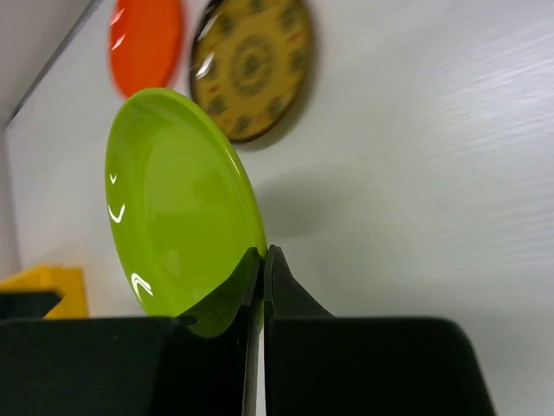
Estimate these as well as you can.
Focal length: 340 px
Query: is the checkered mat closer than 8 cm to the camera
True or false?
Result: No checkered mat in view, so I can't say.
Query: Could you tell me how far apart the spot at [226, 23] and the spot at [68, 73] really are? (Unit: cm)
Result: I'd say 39.4 cm.
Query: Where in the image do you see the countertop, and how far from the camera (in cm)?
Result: [415, 173], 22.9 cm
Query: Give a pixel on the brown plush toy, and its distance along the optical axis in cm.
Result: I don't see the brown plush toy anywhere in the frame.
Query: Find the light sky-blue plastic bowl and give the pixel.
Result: I'd need a view that shows the light sky-blue plastic bowl, and this one doesn't.
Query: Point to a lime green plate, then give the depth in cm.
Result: [173, 208], 20.2 cm
